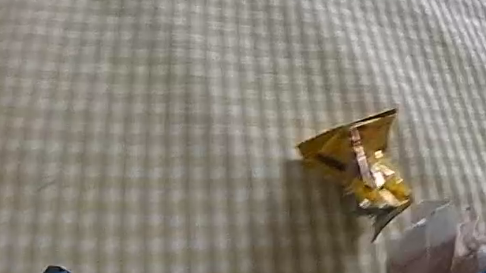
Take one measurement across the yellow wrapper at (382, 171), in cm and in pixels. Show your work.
Physical size ≈ 5.0 cm
Edge pixels: (342, 126), (410, 201)
Size in the image = sqrt((410 - 342)^2 + (201 - 126)^2) = 101 px
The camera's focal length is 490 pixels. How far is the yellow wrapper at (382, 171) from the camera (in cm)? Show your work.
Distance from the camera = focal length * physical size / size in the image = 490 * 5.0 / 101 = 24.3 cm
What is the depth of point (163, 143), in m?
0.237
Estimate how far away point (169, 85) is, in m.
0.254
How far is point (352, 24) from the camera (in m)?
0.318
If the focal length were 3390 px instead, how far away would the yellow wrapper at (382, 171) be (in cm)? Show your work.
Distance from the camera = focal length * physical size / size in the image = 3390 * 5.0 / 101 = 167.8 cm
